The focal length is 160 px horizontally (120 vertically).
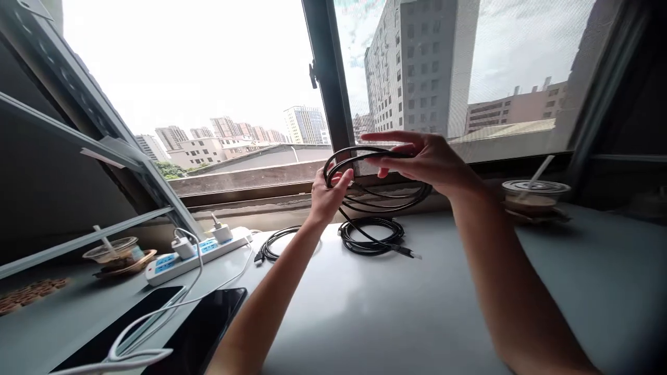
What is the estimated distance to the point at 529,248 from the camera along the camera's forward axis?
0.38m

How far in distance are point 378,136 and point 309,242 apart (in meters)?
0.20

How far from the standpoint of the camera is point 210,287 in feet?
1.17

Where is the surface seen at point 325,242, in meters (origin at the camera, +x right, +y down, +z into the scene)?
(-0.019, 0.193, 0.441)

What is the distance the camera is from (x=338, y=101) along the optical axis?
1.430 feet

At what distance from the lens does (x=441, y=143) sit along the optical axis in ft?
0.55

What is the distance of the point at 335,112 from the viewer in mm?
442

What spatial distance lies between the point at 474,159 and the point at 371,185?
1.18 metres

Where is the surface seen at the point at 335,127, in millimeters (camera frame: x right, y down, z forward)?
(6, -225, 453)

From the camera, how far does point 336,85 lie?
0.42 meters

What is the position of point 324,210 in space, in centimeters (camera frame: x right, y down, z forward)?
(-1.2, 4.1, 23.1)

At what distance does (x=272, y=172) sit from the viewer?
22.34 inches

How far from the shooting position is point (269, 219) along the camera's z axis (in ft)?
1.86

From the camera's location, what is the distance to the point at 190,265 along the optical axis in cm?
38.9
